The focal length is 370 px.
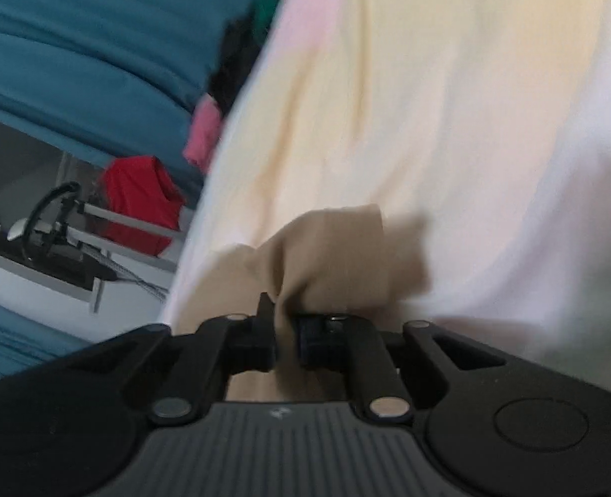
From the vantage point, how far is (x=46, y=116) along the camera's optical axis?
110.6cm

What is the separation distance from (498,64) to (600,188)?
0.067m

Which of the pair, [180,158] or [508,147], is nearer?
[508,147]

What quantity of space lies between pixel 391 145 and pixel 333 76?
0.090m

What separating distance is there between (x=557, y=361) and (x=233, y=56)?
1167mm

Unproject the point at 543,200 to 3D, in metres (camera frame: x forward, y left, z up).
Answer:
(0.091, -0.069, 0.012)

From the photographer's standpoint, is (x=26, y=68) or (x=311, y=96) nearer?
(x=311, y=96)

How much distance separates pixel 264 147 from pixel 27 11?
4.821 feet

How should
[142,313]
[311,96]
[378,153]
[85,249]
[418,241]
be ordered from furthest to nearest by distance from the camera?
[142,313], [85,249], [311,96], [378,153], [418,241]

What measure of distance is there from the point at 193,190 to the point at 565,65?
1.284 m

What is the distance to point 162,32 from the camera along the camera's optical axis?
3.692 ft

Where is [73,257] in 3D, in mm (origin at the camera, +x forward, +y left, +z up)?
(1593, 1139, -69)

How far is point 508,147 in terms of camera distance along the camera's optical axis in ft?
0.349

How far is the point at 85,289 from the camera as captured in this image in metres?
1.615

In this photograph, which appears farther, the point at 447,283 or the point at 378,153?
the point at 378,153

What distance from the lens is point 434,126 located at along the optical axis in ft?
0.468

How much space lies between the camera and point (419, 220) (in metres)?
0.140

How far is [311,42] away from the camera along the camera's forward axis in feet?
0.867

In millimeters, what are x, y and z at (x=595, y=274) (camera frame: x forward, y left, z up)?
(72, -72, -9)

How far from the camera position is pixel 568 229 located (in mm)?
82

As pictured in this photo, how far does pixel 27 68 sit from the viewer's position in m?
1.001

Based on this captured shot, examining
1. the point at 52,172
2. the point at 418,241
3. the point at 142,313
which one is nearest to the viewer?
the point at 418,241

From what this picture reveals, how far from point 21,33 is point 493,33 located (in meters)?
1.626
